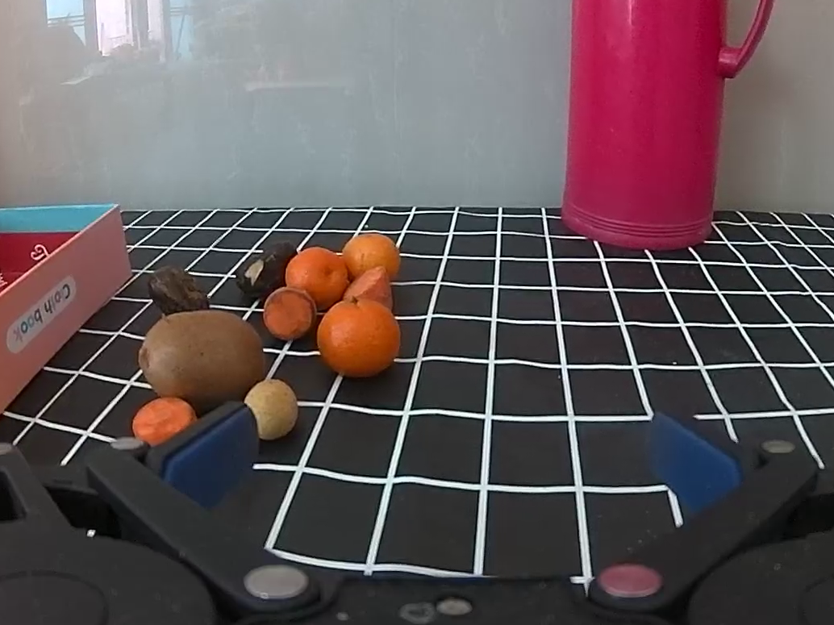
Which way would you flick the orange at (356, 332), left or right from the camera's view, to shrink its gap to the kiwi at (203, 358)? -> left
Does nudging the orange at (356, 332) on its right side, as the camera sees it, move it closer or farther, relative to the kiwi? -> closer
